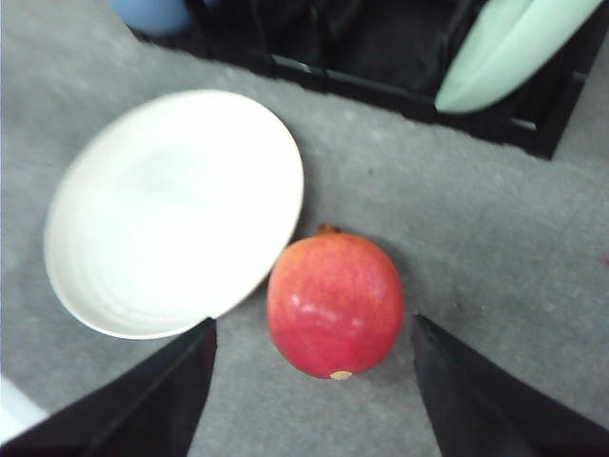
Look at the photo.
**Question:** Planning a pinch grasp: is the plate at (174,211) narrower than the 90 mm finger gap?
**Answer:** No.

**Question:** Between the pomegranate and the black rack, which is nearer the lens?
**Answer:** Comparing the black rack and the pomegranate, the smaller distance from the camera belongs to the pomegranate.

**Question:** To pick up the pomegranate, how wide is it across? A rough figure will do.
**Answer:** The estimated width of the pomegranate is 73 mm.

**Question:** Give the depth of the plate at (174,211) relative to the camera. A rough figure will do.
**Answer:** Relative to the camera, the plate at (174,211) sits at a depth of 343 mm.

